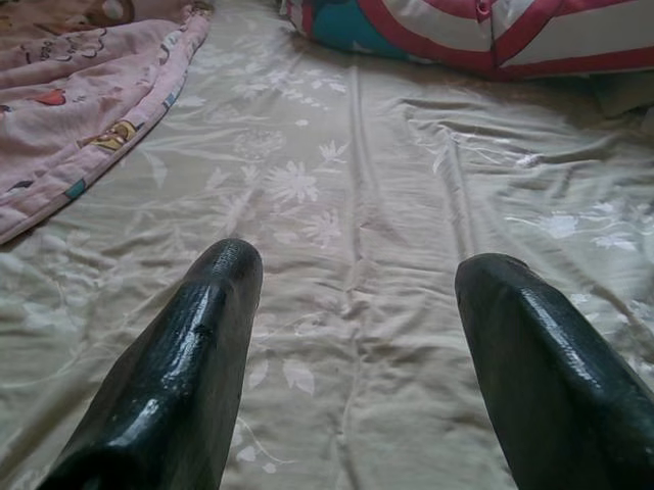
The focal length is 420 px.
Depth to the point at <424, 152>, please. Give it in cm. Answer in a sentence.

The estimated depth of the point at <424, 152> from the camera is 67.3 cm.

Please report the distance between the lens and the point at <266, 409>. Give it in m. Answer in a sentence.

The z-distance from the camera to the point at <266, 409> is 0.373 m.

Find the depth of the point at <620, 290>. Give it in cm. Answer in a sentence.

Relative to the camera, the point at <620, 290> sits at a depth of 47.9 cm.

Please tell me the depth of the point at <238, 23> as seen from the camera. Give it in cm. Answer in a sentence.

The range from the camera to the point at <238, 23> is 102.0 cm.

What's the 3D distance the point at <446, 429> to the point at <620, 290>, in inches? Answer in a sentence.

Between the point at <446, 429> and the point at <620, 290>, the distance is 11.3 in.

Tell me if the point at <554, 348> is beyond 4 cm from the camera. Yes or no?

Yes

